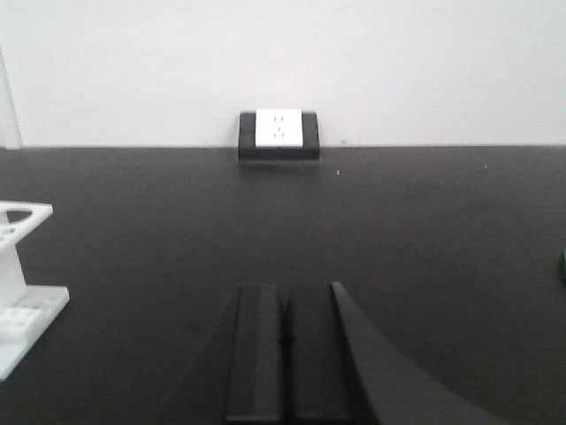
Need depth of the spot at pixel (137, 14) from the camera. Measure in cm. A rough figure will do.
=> 77 centimetres
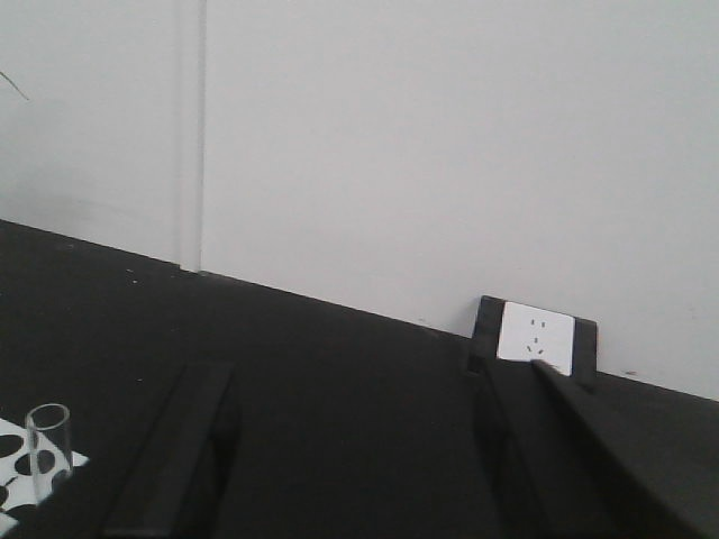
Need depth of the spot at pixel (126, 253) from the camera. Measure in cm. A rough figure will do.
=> 88 centimetres
